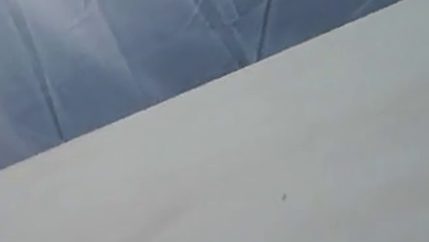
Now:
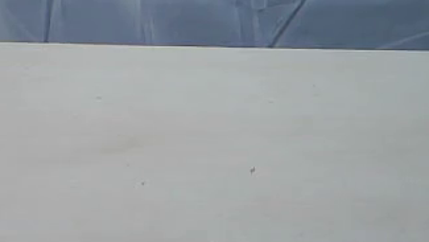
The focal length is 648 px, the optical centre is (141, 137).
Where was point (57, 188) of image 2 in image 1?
out of view
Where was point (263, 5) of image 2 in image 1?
[236, 17]
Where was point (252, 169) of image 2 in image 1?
[283, 192]
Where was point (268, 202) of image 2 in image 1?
[309, 219]
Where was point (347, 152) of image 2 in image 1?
[363, 137]
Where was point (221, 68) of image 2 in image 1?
[220, 99]
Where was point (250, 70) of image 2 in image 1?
[247, 91]
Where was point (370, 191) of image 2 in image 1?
[396, 168]
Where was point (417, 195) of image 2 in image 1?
out of view
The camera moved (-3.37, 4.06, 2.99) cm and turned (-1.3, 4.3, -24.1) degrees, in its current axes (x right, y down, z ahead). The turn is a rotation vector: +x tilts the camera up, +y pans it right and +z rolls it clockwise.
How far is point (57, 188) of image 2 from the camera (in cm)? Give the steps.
In image 1: out of view, so can't triangulate
Depth by eye ≈ 46.4 cm
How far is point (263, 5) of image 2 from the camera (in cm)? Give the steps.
In image 1: (236, 17)
Lens distortion: small
Without the rotation = (236, 17) rotated by (1.3, -4.3, 24.1) degrees = (232, 42)
Parallax in y = 42 - 5 = 37 px
Pixels from centre = 42 - 137 = -95 px
Depth = (focal length · move down - pixels from centre · move ahead) / parallax = (648 · 4.06 - (-95) · 2.99) / 37 = (2630.88 - (-284.05)) / 37 = 2914.93 / 37 = 78.8 cm
